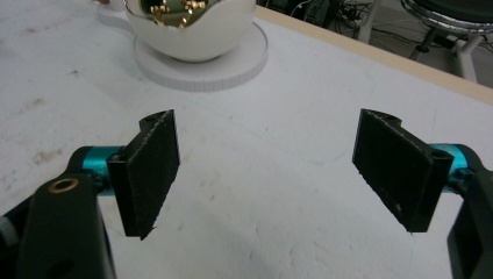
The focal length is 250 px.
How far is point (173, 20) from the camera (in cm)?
22.2
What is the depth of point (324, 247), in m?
0.183
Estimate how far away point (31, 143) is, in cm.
22.1
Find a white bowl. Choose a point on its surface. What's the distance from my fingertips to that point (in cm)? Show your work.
Where the fingertips would meet: at (266, 153), depth ≈ 11.2 cm
White bowl: at (195, 43), depth ≈ 24.3 cm
Forward = object depth − fingertip depth = 24.3 − 11.2 = 13.1 cm
Right of the fingertips ≈ -5.7 cm
Down from the fingertips ≈ -9.8 cm
Straight-line distance = √(forward² + right² + down²) = √(13.1² + (-5.7)² + (-9.8)²) = 17.3 cm
